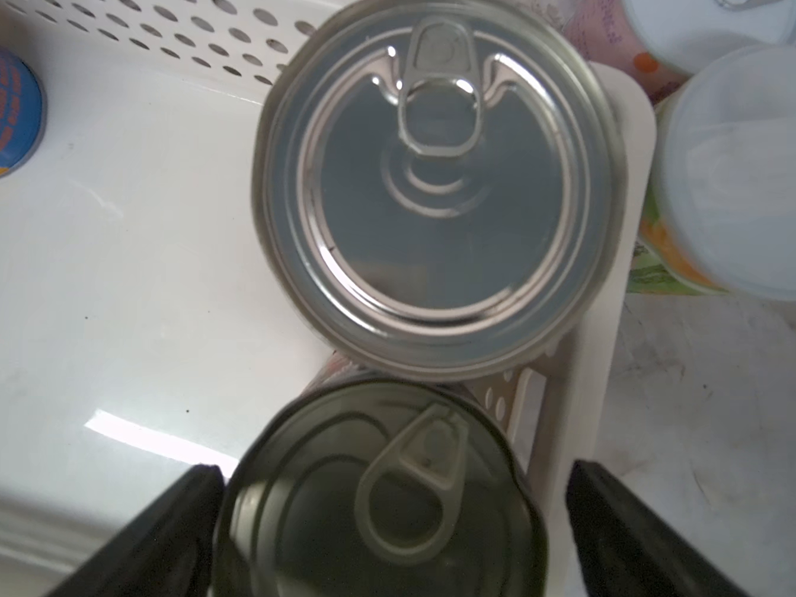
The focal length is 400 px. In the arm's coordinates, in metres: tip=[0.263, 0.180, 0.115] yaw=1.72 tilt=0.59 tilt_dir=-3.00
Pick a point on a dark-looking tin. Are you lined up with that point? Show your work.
Dark-looking tin: at (379, 506)
Spot straight below the gripper: (401, 484)
Offset right in the picture ≈ -0.005 m
Offset up in the picture ≈ -0.002 m
Picture right, in the arm's axes = (cos(yaw), sin(yaw)) = (cos(1.72), sin(1.72)) = (-0.149, 0.989)
Picture up, in the arm's axes = (-sin(yaw), cos(yaw)) = (-0.989, -0.149)
Move = offset right · picture right + offset up · picture up = -0.005 · (-0.149, 0.989) + (-0.002) · (-0.989, -0.149) = (0.003, -0.005) m
Target = tip + move = (0.263, 0.180) + (0.003, -0.005) = (0.266, 0.175) m
Length of the move = √(0.003² + (-0.005)²) = 0.006 m
Lined up (within 0.02 m)? 0.006 < 0.02, so yes
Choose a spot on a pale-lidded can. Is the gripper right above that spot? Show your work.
Pale-lidded can: at (773, 167)
Spot straight below the gripper: (401, 484)
Offset right in the picture ≈ 0.113 m
Offset up in the picture ≈ 0.079 m
Picture right, in the arm's axes = (cos(yaw), sin(yaw)) = (cos(1.72), sin(1.72)) = (-0.149, 0.989)
Picture up, in the arm's axes = (-sin(yaw), cos(yaw)) = (-0.989, -0.149)
Move = offset right · picture right + offset up · picture up = 0.113 · (-0.149, 0.989) + 0.079 · (-0.989, -0.149) = (-0.095, 0.100) m
Target = tip + move = (0.263, 0.180) + (-0.095, 0.100) = (0.168, 0.280) m
Length of the move = √((-0.095)² + 0.100²) = 0.138 m
Lined up (within 0.02 m)? 0.138 ≥ 0.02, so no
